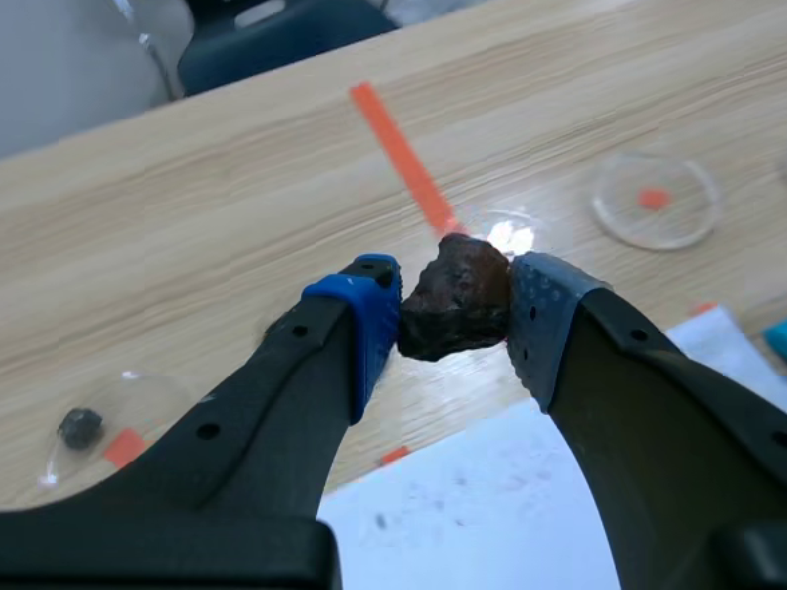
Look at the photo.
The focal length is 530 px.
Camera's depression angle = 59°
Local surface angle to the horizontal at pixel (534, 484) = 0°
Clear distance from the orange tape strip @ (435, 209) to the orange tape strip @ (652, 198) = 13cm
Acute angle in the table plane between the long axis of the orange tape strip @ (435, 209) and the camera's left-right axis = 66°
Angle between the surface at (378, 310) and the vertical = 6°
